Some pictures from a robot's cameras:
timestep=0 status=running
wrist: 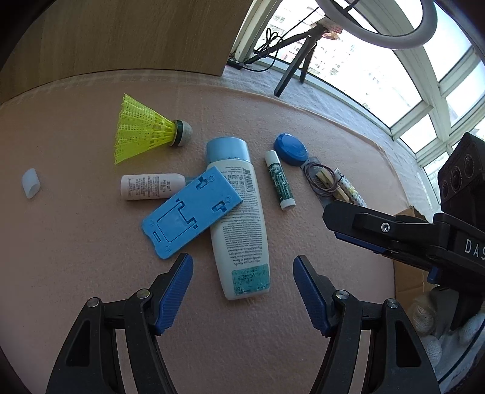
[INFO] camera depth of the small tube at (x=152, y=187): 13.4 cm
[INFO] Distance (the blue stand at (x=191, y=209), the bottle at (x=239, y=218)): 3.8 cm
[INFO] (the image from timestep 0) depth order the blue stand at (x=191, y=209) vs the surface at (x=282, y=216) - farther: the surface at (x=282, y=216)
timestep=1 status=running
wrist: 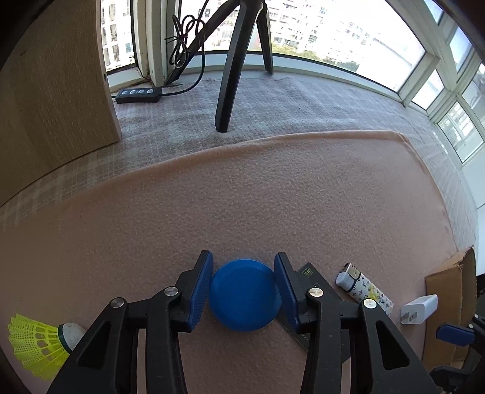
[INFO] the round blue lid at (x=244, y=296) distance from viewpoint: 10.8 cm
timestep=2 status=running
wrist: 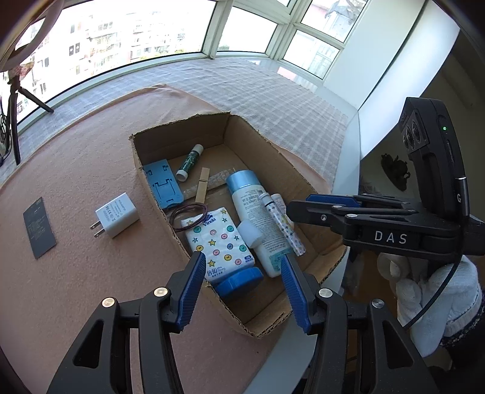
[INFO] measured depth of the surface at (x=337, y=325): 5.4 cm
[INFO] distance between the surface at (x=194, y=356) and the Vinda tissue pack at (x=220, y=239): 13.2 cm
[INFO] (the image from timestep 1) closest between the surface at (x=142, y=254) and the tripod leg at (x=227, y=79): the surface at (x=142, y=254)
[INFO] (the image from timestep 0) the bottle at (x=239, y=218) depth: 14.4 cm
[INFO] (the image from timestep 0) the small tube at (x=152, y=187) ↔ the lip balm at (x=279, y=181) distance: 12.7 cm
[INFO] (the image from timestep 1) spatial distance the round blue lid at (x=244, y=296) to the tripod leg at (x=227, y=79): 18.9 cm
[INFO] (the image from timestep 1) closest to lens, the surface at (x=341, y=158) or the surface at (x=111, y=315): the surface at (x=111, y=315)
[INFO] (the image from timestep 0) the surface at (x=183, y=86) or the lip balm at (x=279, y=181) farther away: the surface at (x=183, y=86)
